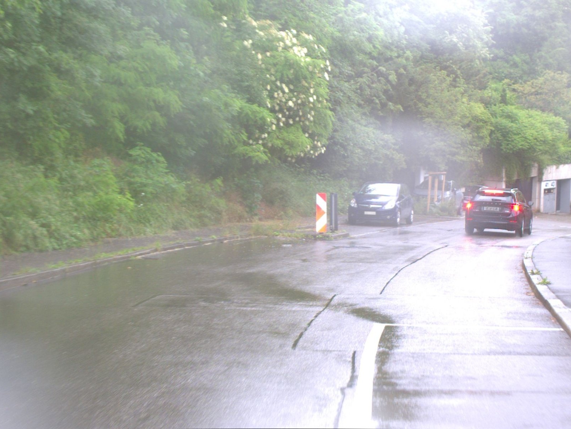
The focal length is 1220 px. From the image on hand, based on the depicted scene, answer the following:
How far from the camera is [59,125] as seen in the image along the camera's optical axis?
24.3 m

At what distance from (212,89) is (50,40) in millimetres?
7292

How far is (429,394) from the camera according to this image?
29.4 ft

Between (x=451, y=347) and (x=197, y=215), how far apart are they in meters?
19.3

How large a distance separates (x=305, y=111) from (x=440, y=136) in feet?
65.2

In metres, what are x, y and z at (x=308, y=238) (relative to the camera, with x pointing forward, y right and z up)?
(30.95, 0.57, -0.60)

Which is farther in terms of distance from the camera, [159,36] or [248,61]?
[248,61]

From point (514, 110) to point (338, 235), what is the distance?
43990 mm

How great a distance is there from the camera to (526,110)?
72.0 meters

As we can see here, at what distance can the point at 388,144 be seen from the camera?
49402 mm

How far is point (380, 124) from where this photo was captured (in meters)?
50.3

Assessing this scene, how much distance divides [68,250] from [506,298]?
29.1 ft

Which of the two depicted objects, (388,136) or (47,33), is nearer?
(47,33)

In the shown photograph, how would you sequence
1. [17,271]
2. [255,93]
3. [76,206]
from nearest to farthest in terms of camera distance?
1. [17,271]
2. [76,206]
3. [255,93]

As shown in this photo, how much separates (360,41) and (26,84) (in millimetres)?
20715

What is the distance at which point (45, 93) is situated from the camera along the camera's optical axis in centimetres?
2428

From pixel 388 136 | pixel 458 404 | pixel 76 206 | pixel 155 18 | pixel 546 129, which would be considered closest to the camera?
pixel 458 404

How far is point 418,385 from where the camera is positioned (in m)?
9.46

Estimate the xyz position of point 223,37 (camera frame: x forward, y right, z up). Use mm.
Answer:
(33408, -1707, 4794)

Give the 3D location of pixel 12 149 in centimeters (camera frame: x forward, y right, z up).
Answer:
(2394, -535, 126)

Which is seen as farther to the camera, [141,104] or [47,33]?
[141,104]

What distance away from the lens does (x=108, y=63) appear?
2754cm

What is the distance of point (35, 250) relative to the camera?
68.8ft
